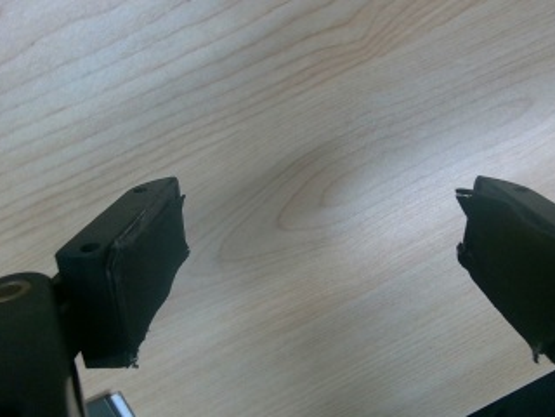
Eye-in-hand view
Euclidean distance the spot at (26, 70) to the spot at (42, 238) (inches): 3
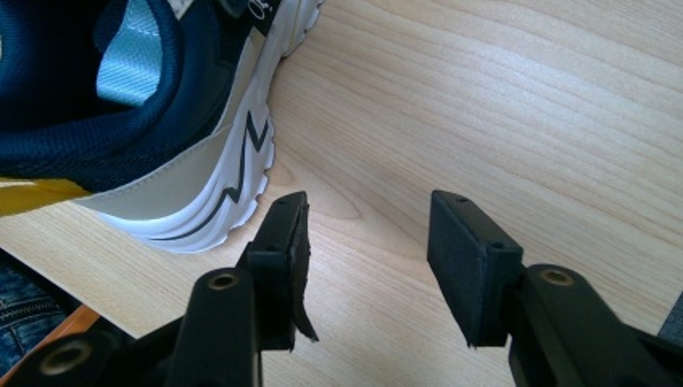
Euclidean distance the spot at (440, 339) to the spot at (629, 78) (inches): 6
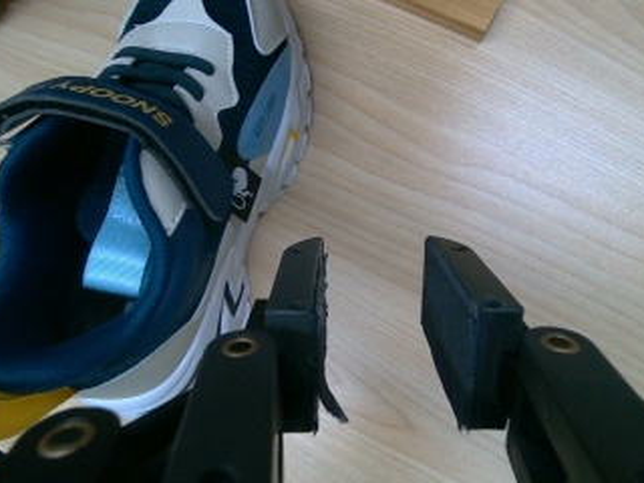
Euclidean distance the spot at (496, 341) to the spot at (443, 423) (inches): 6
